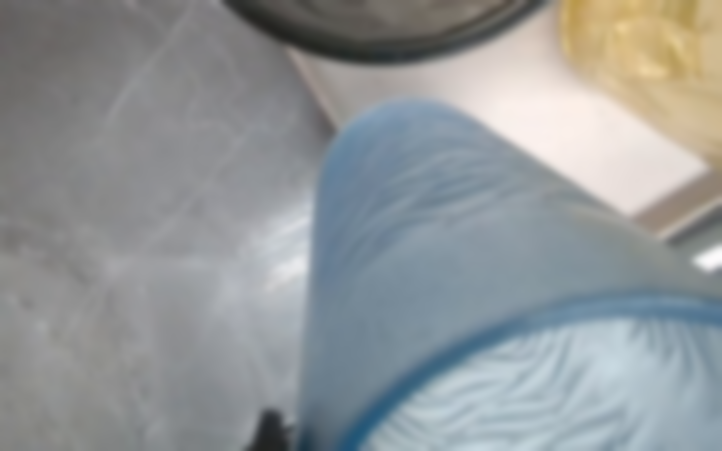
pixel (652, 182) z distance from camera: 10.2 inches
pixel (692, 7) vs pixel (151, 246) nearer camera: pixel (692, 7)
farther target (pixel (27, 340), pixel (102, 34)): pixel (27, 340)
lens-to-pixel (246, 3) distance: 3.4 inches
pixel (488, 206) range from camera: 4.2 inches
